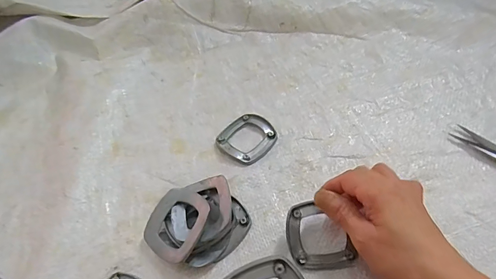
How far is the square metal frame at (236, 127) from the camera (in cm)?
39.3
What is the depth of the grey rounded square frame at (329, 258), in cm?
30.5
